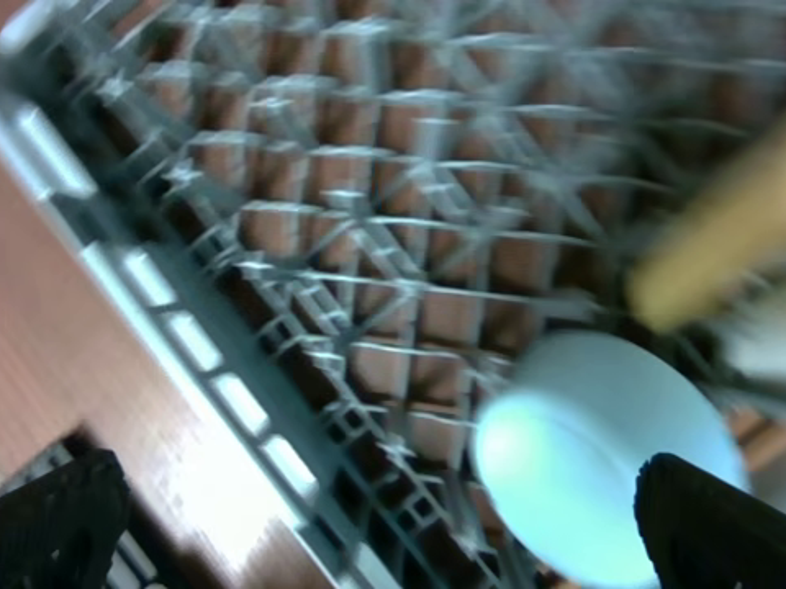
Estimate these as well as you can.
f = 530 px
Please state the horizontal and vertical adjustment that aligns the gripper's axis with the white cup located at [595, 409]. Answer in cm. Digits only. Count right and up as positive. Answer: [9.2, -6.8]
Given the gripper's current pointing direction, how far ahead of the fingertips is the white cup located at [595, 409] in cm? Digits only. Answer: 10.7
